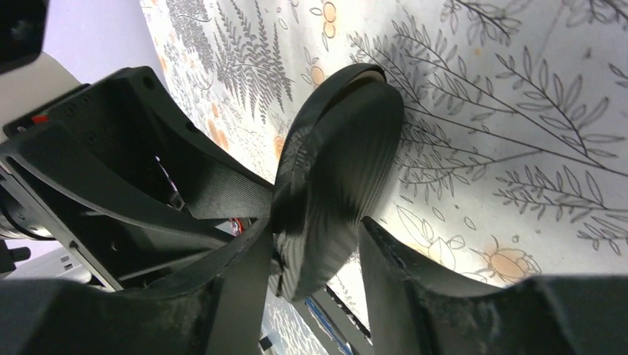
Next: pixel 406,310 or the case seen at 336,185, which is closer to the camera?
Pixel 406,310, by the look of it.
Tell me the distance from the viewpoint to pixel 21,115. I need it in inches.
About 5.4 inches from the camera.
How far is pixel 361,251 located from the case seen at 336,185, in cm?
Looks like 3.1 centimetres.
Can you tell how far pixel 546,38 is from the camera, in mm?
Maybe 86 millimetres.
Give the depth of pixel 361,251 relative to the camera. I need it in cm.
Around 13.6 centimetres.
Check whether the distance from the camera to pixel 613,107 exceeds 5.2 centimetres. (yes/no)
yes
